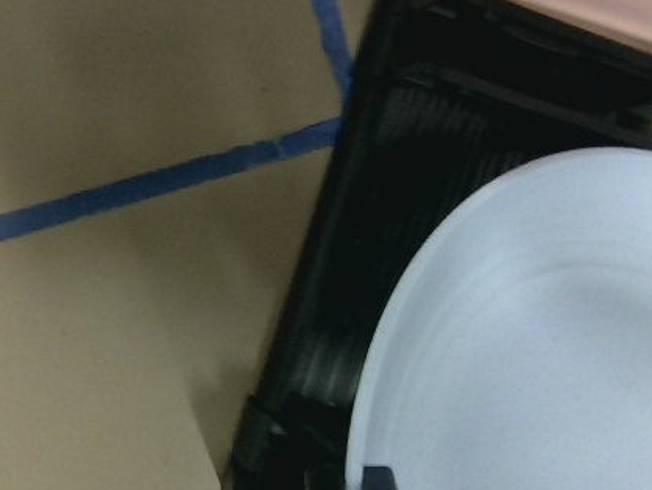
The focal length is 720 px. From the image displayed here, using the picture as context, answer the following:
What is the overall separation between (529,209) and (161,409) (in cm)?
16.4

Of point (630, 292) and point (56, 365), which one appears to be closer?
point (630, 292)

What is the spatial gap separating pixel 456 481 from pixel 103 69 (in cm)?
18.6

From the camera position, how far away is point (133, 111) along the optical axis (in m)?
0.27

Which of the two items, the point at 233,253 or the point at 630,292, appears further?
the point at 233,253

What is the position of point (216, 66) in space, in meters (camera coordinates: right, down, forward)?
(-0.041, -0.067, 0.271)

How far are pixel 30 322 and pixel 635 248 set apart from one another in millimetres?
211

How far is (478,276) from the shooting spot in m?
0.20

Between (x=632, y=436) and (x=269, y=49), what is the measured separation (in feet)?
0.59

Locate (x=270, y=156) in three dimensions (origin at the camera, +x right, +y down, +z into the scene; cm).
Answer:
(-2.1, -3.4, 28.0)

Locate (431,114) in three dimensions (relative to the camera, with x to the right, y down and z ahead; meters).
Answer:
(0.039, -0.049, 0.274)

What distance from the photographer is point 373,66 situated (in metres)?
0.27

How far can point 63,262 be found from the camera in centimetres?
26.9

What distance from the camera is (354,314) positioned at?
27.8 centimetres

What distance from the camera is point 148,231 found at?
0.899 feet

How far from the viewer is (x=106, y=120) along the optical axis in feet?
0.87

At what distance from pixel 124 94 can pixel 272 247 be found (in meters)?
0.08

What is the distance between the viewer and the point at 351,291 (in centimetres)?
27.7

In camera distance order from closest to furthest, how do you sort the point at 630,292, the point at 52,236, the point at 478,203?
the point at 478,203 < the point at 630,292 < the point at 52,236

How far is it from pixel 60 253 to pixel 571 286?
0.590 feet

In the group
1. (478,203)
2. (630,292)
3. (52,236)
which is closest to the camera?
(478,203)

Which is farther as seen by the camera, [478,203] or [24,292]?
[24,292]

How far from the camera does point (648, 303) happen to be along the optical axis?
220 millimetres
